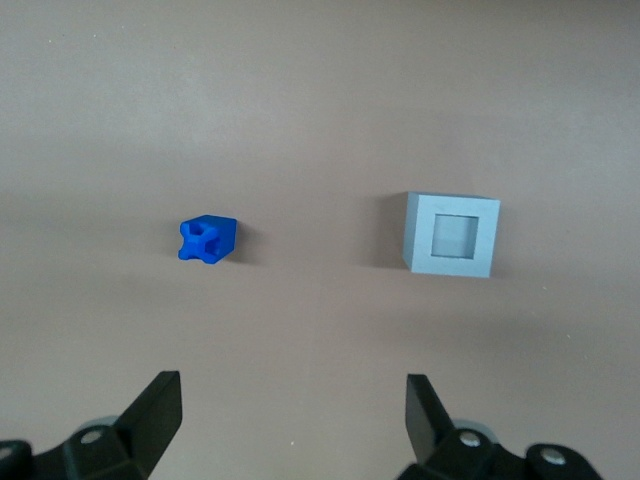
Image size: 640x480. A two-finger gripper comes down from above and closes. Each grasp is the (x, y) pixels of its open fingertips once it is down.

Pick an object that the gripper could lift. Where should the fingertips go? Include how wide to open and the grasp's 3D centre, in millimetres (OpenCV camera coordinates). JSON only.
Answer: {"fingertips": [[201, 264], [204, 214]], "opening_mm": 62, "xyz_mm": [-148, -1, 467]}

